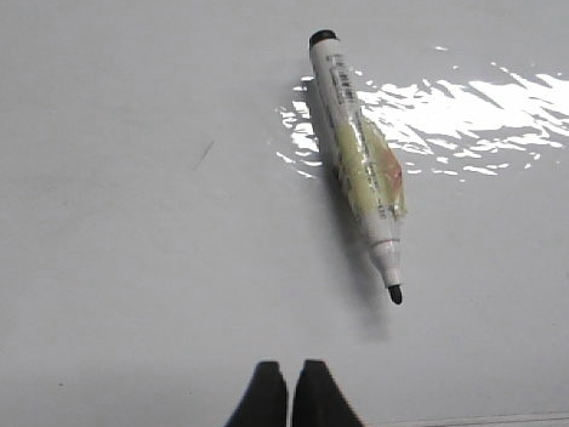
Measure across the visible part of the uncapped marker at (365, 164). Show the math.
Actual size ≈ 2.6 cm
Opposite edges: (338, 178), (392, 151)
Size in the image = √((392 − 338)² + (178 − 151)²) = 60 px
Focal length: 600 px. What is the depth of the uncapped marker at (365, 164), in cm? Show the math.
Distance = focal length × actual size / size in the image = 600 × 2.6 / 60 = 26.0 cm
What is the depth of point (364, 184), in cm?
25.0
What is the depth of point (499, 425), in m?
0.242
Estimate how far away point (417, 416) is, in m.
0.247
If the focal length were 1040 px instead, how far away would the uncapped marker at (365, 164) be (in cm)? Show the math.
Distance = focal length × actual size / size in the image = 1040 × 2.6 / 60 = 45.1 cm
